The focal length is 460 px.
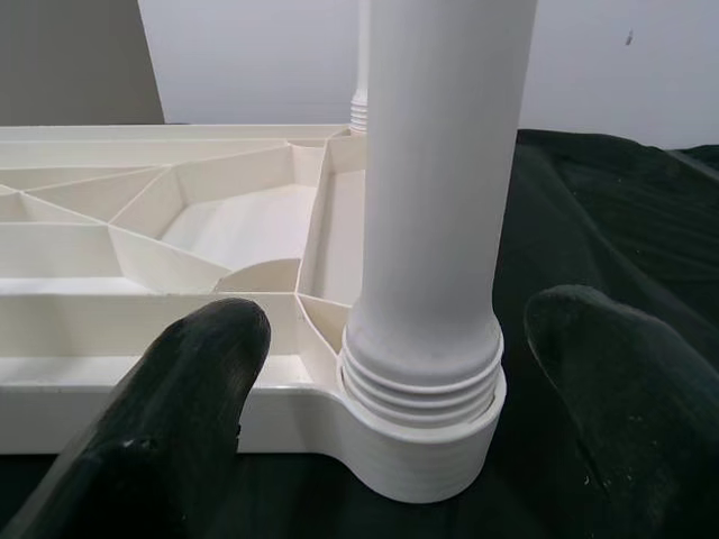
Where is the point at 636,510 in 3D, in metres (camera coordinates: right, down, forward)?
(0.040, 0.036, 0.066)

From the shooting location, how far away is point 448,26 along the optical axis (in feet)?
0.26

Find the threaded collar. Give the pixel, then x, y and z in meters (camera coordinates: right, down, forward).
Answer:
[420, 392], at (0.015, 0.032, 0.114)

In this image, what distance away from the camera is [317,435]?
0.14 metres

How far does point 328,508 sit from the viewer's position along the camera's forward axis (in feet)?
0.43

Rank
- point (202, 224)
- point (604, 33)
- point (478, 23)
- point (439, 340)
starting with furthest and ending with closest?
1. point (604, 33)
2. point (202, 224)
3. point (439, 340)
4. point (478, 23)

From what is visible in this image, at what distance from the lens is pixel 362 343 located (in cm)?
12.1

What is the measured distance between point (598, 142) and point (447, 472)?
44.1 cm

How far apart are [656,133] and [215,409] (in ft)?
1.69

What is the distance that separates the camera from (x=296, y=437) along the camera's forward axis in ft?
0.47

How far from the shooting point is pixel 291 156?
362 millimetres

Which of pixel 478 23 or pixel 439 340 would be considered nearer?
pixel 478 23

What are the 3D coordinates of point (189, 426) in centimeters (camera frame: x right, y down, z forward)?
(-2.4, 2.2, 6.3)

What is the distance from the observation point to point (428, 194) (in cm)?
9.3

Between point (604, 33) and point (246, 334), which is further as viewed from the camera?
point (604, 33)

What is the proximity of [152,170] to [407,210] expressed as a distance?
26.1 cm

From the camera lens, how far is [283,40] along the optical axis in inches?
19.60

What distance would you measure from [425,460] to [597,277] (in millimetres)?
198
